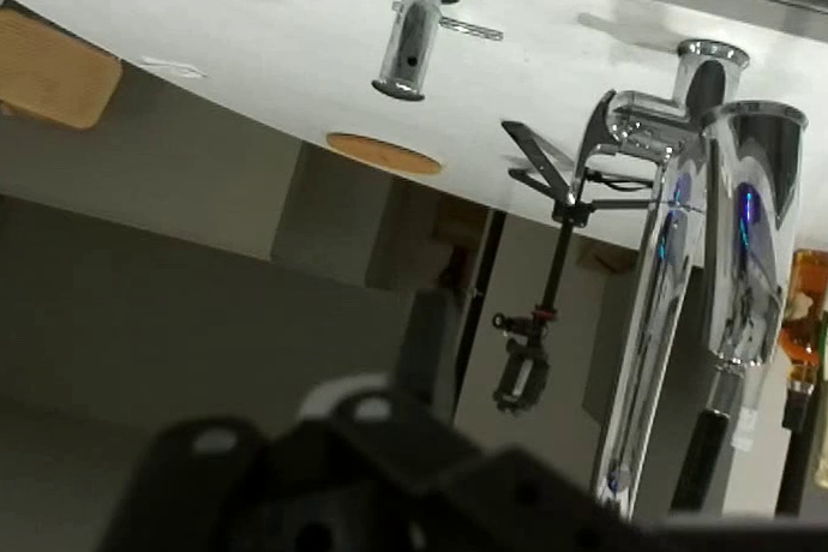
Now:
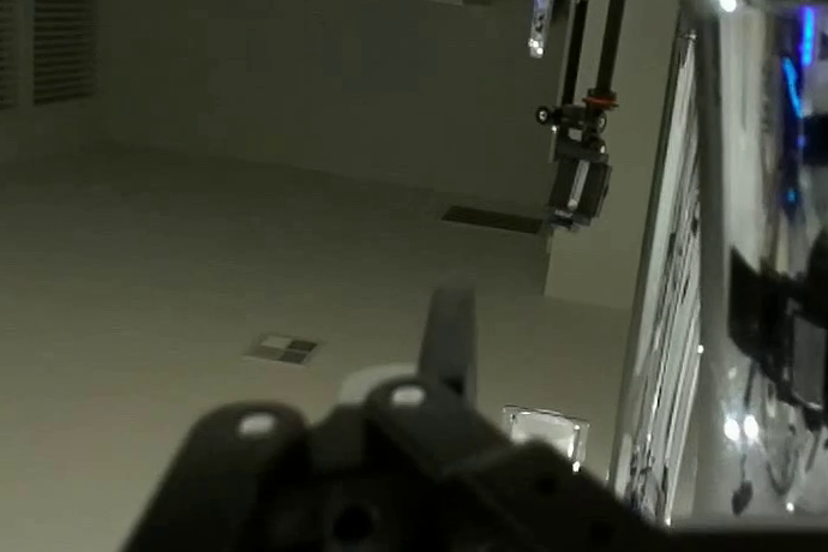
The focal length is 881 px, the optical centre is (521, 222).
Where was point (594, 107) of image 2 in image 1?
[540, 318]
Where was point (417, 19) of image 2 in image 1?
[316, 294]
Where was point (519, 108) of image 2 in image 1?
hidden
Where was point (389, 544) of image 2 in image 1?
on the gripper
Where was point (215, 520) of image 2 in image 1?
on the gripper
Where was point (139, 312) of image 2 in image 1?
out of view
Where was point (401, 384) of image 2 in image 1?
on the gripper
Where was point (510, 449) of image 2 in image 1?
on the gripper
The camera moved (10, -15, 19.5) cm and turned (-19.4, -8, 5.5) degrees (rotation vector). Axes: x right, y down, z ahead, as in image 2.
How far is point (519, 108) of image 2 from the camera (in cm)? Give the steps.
Same point in image 1: hidden, so can't triangulate
Depth by eye ~ 690.0 cm
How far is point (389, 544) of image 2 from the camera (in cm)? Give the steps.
Same point in image 1: it moves with the camera, so can't triangulate
Depth by eye ~ 11.8 cm
